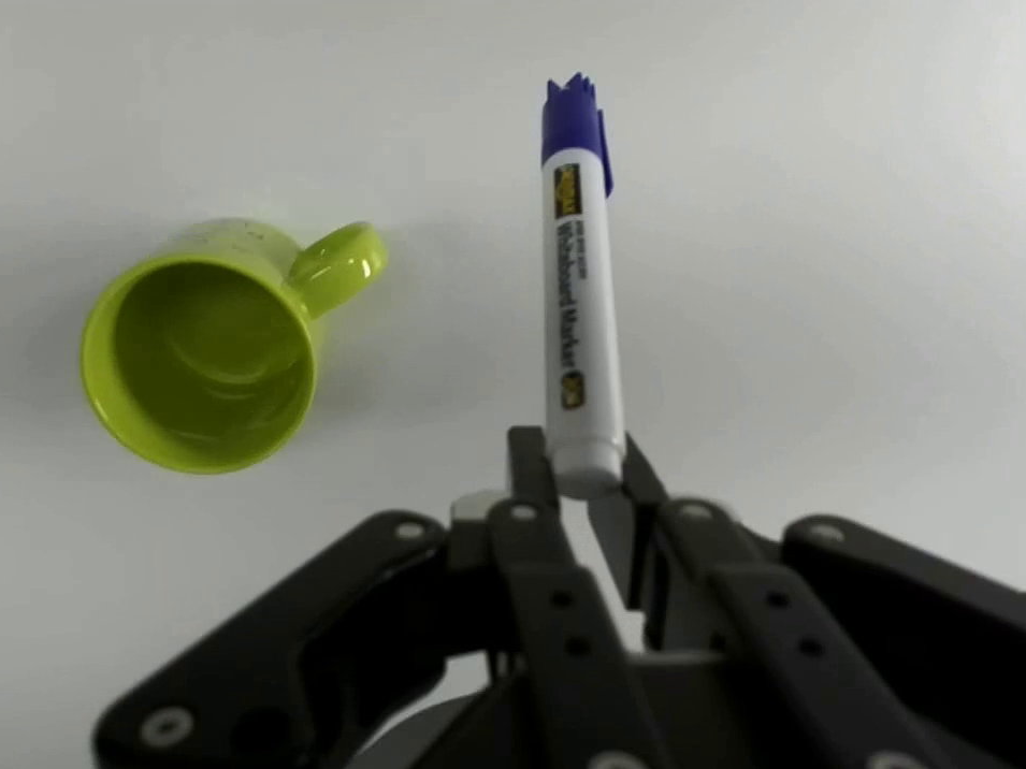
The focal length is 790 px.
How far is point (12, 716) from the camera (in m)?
0.454
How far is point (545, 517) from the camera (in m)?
0.127
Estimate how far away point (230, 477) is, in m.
0.410
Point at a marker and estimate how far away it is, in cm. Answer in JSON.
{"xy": [580, 312], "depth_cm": 16.4}
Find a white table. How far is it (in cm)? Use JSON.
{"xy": [866, 321], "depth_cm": 40.3}
